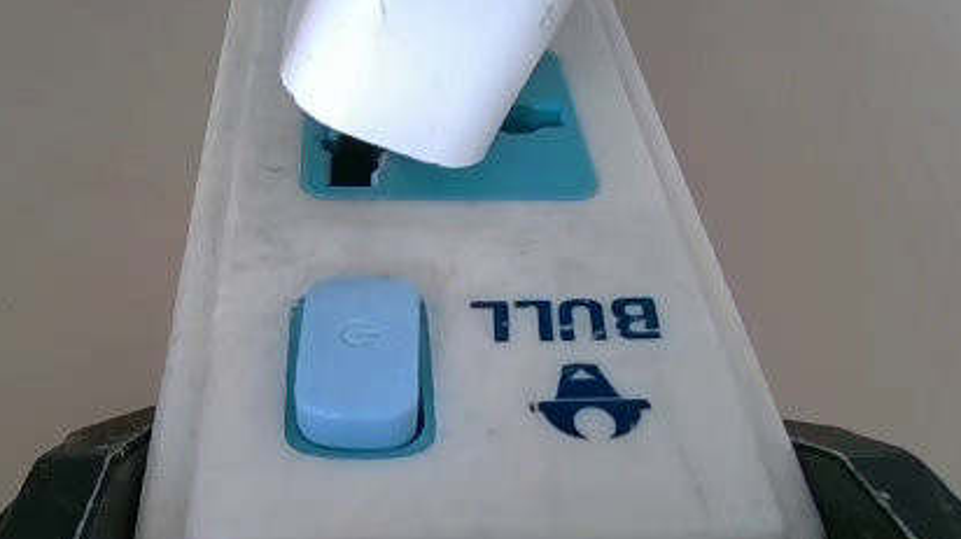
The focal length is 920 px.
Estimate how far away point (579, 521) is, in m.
0.072
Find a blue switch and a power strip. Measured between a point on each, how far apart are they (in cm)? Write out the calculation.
Blue switch: at (355, 386), depth ≈ 7.5 cm
Power strip: at (584, 491), depth ≈ 7.3 cm
Offset across the image ≈ 2.0 cm
Depth offset = 7.5 - 7.3 = 0.2 cm
Straight-line distance = √(offset across the image² + depth offset²) = √(2.0² + 0.2²) = 2.0 cm
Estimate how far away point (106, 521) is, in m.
0.072
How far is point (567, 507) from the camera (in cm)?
7.2
